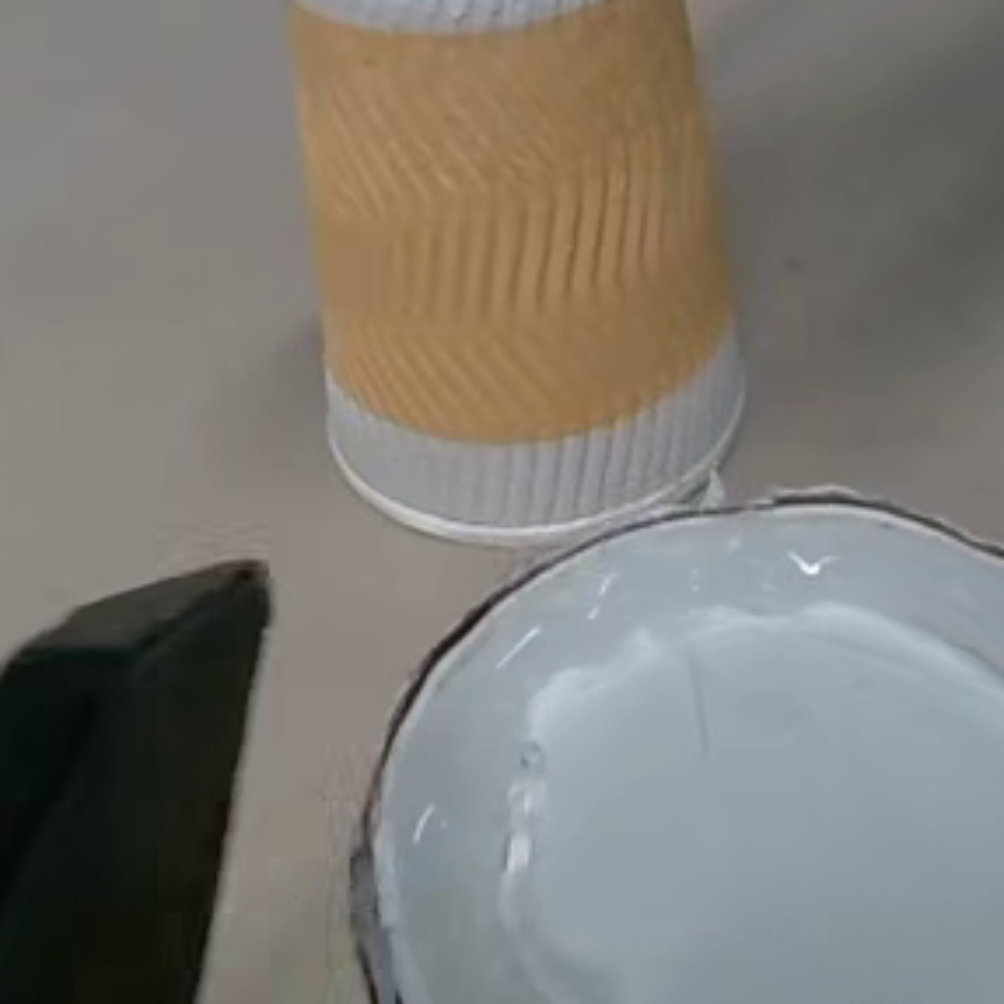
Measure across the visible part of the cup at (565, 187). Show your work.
Actual span ≈ 5.8 cm
Edges: (312, 221), (711, 168)
Span in pixels = sqrt((711 - 312)^2 + (221 - 168)^2) = 403 px
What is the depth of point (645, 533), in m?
0.098
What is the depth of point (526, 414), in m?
0.203
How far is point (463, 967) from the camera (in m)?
0.071
